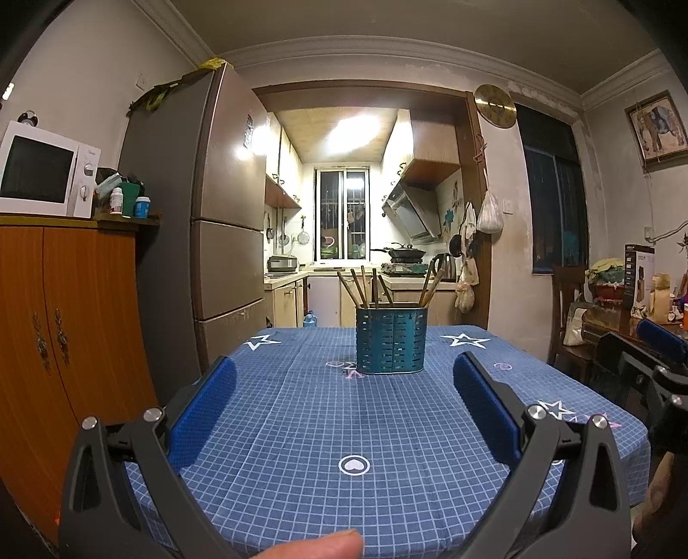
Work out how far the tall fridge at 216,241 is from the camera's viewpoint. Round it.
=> 87 cm
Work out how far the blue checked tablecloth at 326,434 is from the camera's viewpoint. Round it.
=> 32 cm
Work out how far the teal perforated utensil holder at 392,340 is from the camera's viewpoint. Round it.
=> 52 cm
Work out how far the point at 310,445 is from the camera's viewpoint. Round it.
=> 30 cm
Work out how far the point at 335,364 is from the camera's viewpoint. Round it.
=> 57 cm
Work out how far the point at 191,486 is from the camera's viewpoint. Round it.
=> 19 cm
